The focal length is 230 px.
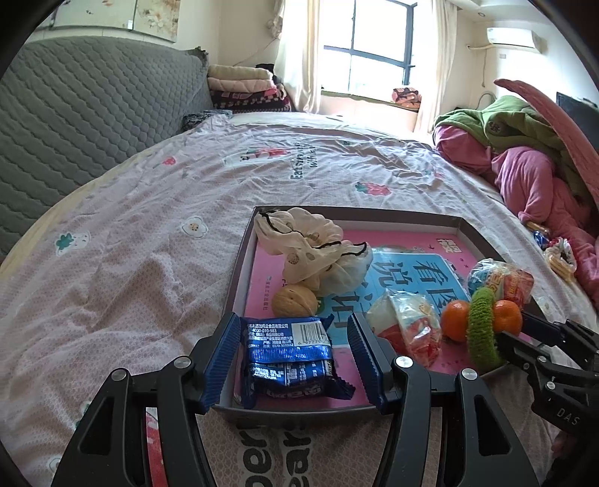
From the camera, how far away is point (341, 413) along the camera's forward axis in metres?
0.094

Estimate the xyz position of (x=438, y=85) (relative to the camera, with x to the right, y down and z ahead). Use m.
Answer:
(1.722, -2.057, 1.799)

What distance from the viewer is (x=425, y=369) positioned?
0.219 ft

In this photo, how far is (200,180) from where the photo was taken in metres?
0.376

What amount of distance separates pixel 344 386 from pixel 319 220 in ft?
0.444

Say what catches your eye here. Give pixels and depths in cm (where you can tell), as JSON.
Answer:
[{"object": "pink patterned bedsheet", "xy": [150, 232], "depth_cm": 24.8}, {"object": "blue snack packet", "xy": [291, 360], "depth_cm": 12.0}, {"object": "walnut", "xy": [293, 302], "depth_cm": 16.0}, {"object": "cream drawstring mesh bag", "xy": [310, 247]}, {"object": "tray", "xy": [239, 269], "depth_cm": 18.9}]

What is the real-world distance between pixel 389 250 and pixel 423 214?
8.9 centimetres

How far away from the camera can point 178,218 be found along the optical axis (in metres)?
0.273

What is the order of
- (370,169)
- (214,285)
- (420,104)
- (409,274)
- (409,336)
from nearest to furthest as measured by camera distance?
(409,336) < (214,285) < (409,274) < (370,169) < (420,104)

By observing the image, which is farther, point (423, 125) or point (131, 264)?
point (423, 125)

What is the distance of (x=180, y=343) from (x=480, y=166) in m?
1.021

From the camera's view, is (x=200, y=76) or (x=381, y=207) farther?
(x=200, y=76)

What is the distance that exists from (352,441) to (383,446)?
0.069 ft

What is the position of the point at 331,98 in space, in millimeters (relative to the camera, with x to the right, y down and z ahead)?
(423, -1862, 2233)

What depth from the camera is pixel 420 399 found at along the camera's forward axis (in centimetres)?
5.4

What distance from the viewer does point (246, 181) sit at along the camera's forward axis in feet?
1.228

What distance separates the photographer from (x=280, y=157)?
19.15 inches

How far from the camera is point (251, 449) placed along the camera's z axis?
9.7 cm
